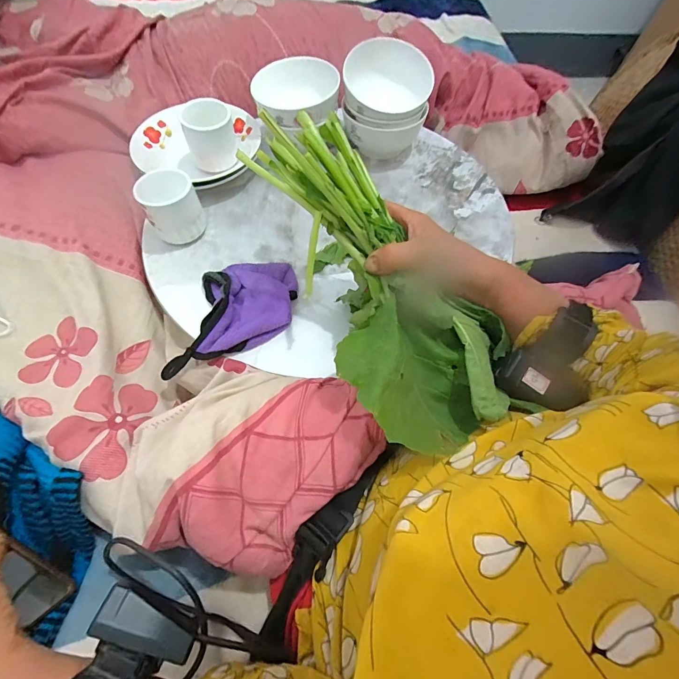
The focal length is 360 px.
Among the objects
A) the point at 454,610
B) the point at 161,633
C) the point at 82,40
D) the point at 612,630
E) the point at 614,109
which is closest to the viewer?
the point at 612,630

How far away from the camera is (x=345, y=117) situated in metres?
0.508

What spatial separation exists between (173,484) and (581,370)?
1.179ft

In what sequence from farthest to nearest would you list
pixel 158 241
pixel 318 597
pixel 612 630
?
pixel 158 241 → pixel 318 597 → pixel 612 630

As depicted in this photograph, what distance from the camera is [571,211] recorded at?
2.085ft

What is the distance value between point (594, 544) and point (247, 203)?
513 mm

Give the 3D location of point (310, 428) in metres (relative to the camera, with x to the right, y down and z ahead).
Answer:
(-0.026, 0.080, 0.325)

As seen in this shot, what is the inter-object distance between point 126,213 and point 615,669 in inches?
23.17

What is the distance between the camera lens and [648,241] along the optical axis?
2.133 feet

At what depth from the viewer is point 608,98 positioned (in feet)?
2.572

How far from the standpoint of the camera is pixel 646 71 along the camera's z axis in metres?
0.745

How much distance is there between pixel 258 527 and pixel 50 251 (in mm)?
396

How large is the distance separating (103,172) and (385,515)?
0.554m

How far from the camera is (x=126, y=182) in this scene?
0.496 meters

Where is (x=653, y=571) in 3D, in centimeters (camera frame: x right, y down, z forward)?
(12.8, 9.5, 14.8)

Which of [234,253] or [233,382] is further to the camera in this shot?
[234,253]

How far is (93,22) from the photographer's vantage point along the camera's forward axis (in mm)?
585

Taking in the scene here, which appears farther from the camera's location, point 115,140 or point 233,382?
point 115,140

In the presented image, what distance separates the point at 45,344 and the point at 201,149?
12.12 inches

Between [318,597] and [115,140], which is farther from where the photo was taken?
[115,140]

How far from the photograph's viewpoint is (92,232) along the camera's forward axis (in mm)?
449

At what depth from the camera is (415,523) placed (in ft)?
0.684

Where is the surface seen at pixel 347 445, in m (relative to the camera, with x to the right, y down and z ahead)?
(0.007, 0.090, 0.306)
